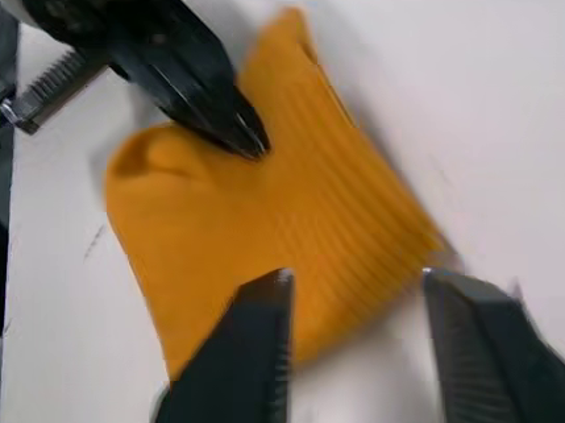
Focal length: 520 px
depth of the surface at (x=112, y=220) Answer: roughly 17.0 cm
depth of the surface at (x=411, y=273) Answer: roughly 12.4 cm
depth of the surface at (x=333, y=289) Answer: roughly 12.8 cm
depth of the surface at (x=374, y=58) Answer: roughly 18.5 cm
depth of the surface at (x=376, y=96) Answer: roughly 17.5 cm
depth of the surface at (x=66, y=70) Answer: roughly 20.2 cm
